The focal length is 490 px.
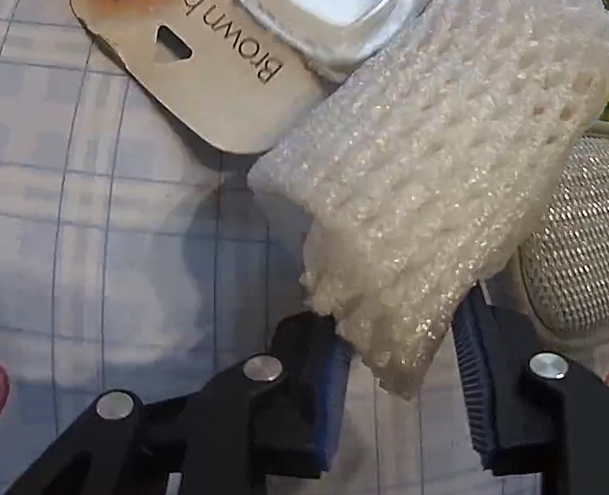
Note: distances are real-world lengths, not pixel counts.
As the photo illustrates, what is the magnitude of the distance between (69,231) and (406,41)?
0.110m

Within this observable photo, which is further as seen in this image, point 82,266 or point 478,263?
point 82,266

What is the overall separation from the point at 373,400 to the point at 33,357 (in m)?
0.105

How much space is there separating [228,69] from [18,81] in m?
0.072

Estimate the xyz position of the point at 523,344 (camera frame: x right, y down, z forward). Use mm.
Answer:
(40, 20, 85)

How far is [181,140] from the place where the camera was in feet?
0.479

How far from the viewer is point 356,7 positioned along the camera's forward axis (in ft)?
0.523

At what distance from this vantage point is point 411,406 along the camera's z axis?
15.3cm

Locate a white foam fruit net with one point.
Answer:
(442, 134)

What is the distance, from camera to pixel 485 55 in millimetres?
108

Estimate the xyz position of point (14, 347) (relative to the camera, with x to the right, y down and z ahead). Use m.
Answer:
(-0.087, 0.033, 0.124)

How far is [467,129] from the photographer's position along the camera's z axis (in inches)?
4.04

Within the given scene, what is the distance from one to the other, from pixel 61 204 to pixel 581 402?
0.455 ft

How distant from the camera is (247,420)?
7.3cm

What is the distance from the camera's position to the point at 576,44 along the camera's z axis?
0.104m

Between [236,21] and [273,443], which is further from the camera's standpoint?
[236,21]

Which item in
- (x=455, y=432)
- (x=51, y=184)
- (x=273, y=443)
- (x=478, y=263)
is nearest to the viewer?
(x=273, y=443)

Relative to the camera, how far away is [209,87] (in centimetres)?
14.4
